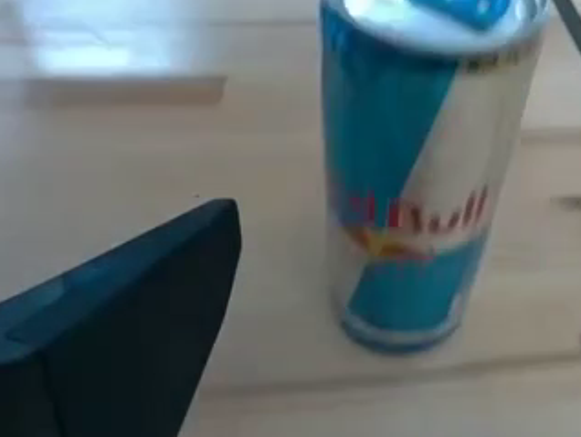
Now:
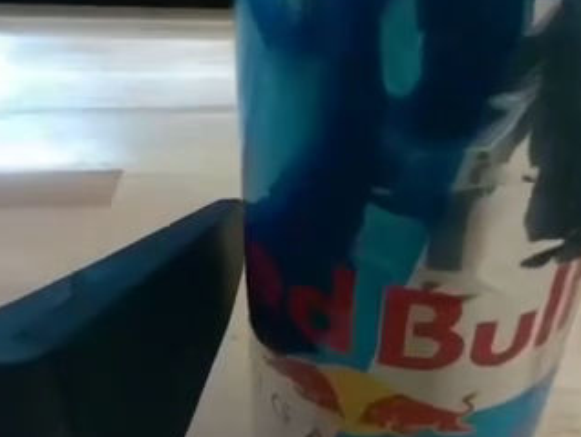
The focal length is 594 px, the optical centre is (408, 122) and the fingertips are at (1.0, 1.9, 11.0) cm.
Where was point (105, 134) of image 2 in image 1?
[209, 45]
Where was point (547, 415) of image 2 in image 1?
[486, 259]
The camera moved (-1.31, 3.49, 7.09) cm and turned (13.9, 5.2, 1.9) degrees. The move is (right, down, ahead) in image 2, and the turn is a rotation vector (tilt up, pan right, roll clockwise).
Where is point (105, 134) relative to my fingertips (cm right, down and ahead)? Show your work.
Same point in image 1: (209, 45)
Lens distortion: small
Corrected for the turn = (209, 45) rotated by (-13.9, -5.2, -1.9) degrees = (147, 198)
Disparity in y = 198 − 134 = 64 px
Pixels from centre = 198 − 122 = 76 px
Depth = (focal length × move down − pixels from centre × move ahead) / disparity = (594 × 3.49 − 76 × 7.09) / 64 = (2073.06 − 538.84) / 64 = 1534.22 / 64 = 24.0 cm
Right of the camera = (x − centre x) × depth / focal length = (105 − 408) × 24.0 / 594 = -12.2 cm
Down from the camera = (y − centre y) × depth / focal length = (134 − 122) × 24.0 / 594 = 0.5 cm
Offset = (right, down, depth) − fingertips = (-12.2, 0.5, 24.0) − (1.0, 1.9, 11.0) = (-13.2, -1.4, 13.0) cm
Between the fingers? no
